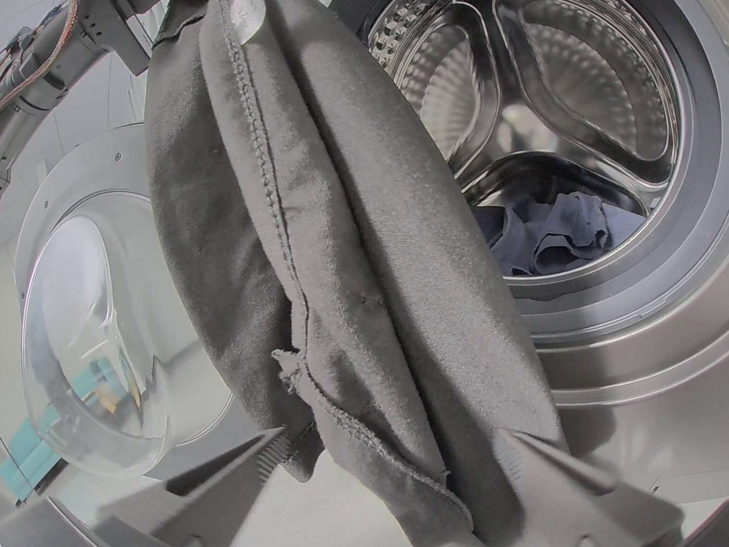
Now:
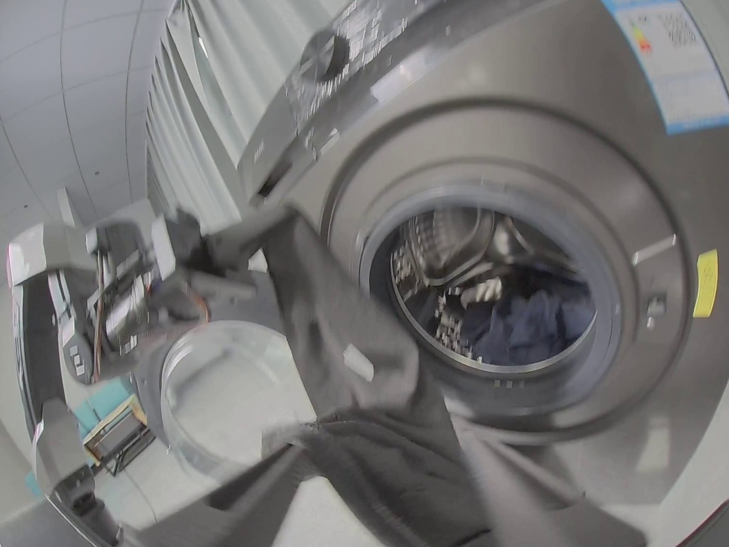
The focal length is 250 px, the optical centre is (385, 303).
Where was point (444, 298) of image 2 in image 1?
hidden
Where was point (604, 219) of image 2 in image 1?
out of view
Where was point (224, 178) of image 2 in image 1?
hidden
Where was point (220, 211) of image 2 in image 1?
hidden
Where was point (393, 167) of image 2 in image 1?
out of view
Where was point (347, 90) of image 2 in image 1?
out of view
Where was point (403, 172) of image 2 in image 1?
out of view
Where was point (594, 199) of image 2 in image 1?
out of view
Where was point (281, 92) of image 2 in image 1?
out of view
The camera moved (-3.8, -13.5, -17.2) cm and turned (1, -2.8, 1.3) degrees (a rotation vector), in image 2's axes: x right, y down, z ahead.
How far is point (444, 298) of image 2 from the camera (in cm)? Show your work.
In image 1: hidden, so can't triangulate
Estimated depth: about 65.3 cm
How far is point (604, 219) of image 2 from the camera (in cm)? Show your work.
In image 1: out of view, so can't triangulate
Estimated depth: about 14.9 cm
